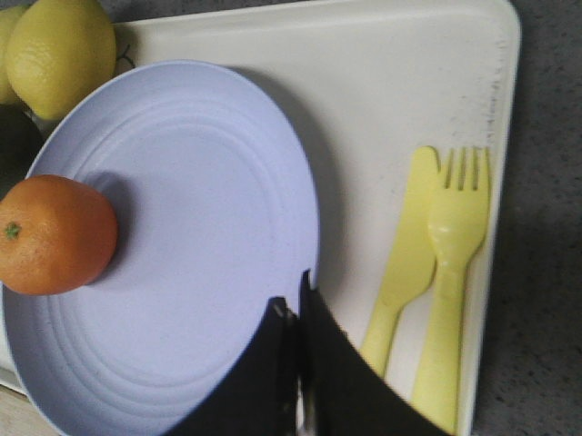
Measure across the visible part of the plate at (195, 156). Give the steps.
Real size ≈ 22.0 cm
Edges: (17, 370), (284, 116)
Apparent size = √((284 - 17)² + (370 - 116)²) = 369 px
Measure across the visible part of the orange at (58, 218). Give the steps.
Real size ≈ 6.7 cm
Edges: (58, 176), (58, 292)
Apparent size = 292 - 176 = 116 px
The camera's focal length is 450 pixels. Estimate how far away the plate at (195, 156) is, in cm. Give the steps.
Distance = focal length × real size / apparent size = 450 × 22.0 / 369 = 26.8 cm
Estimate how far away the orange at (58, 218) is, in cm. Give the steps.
Distance = focal length × real size / apparent size = 450 × 6.7 / 116 = 26.0 cm
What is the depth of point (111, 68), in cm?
31.6
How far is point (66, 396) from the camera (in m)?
0.262
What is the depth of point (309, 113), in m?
0.256
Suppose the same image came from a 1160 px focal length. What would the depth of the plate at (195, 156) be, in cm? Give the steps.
Distance = focal length × real size / apparent size = 1160 × 22.0 / 369 = 69.2 cm
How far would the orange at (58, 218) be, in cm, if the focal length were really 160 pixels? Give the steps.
Distance = focal length × real size / apparent size = 160 × 6.7 / 116 = 9.2 cm
